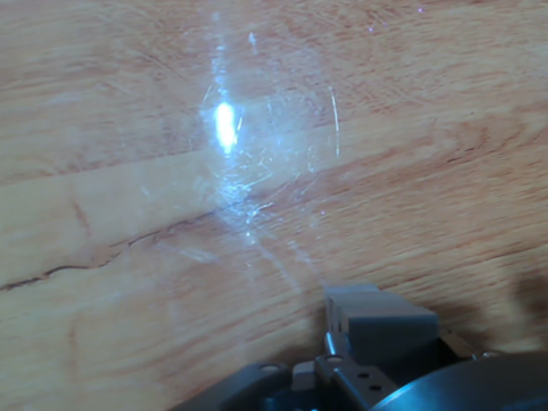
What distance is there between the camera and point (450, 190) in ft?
1.147

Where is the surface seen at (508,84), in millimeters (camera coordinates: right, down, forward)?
(138, -71, 350)

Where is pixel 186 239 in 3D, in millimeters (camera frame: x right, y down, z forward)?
(-51, 20, 350)

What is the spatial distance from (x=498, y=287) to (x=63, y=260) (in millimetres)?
254

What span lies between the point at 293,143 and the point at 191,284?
10.1cm

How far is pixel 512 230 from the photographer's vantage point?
349 millimetres

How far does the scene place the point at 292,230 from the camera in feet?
1.147

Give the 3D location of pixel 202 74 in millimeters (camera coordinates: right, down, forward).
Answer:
(-42, -76, 351)

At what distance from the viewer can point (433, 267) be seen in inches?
13.75

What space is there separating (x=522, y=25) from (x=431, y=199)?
0.378 feet

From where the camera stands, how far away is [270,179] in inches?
13.78

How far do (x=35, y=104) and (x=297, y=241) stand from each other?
171 millimetres

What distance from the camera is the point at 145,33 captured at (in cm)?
35.1

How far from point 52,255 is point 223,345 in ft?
0.366

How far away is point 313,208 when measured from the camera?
13.76 inches

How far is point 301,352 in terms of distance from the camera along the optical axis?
0.349 meters

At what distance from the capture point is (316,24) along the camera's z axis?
350 mm

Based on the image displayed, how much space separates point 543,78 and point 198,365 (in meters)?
0.262
